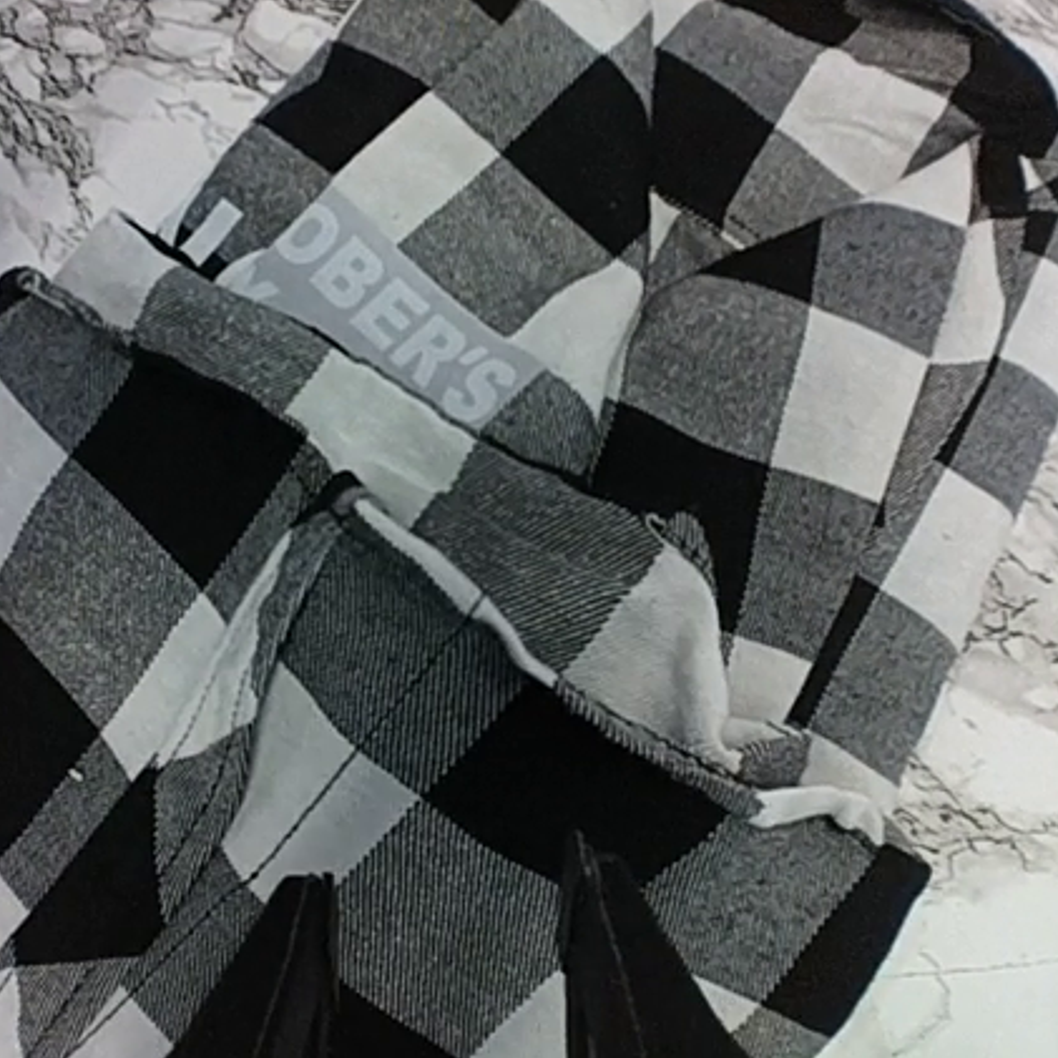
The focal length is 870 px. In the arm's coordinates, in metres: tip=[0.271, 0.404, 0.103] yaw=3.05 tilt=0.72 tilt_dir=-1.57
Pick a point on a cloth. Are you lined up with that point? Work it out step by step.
Cloth: at (531, 468)
Where the gripper would land if lowered straight down: (446, 857)
Error right in the picture ~ 0.016 m
Error up in the picture ~ 0.066 m
Picture right, in the arm's axes = (cos(yaw), sin(yaw)) = (cos(3.05), sin(3.05)) = (-0.996, 0.091)
Picture up, in the arm's axes = (-sin(yaw), cos(yaw)) = (-0.091, -0.996)
Move = error right * picture right + error up * picture up = 0.016 * (-0.996, 0.091) + 0.066 * (-0.091, -0.996) = (-0.022, -0.064) m
New position = tip + move = (0.271, 0.404) + (-0.022, -0.064) = (0.249, 0.340) m
Length of the move = sqrt((-0.022)**2 + (-0.064)**2) = 0.068 m
Lined up (within 0.02 m)? 0.068 >= 0.02, so no
